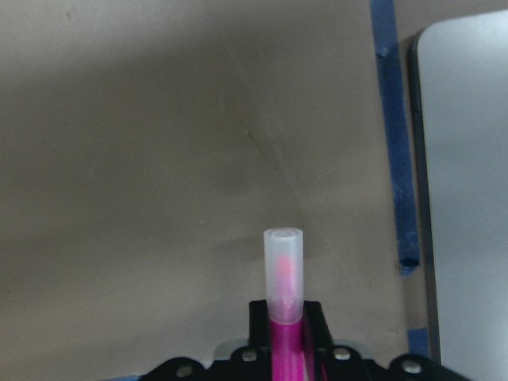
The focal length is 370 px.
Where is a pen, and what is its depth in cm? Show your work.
Position in the image: (282, 241)
Edge pixels: (267, 305), (302, 304)
Apparent span = √((302 - 267)² + (305 - 304)²) = 35 px
True span ≈ 1.4 cm
Distance = focal length · true span / apparent span = 370 · 1.4 / 35 = 14.8 cm
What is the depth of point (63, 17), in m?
0.15
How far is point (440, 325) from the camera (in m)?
0.18
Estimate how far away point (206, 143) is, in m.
0.16
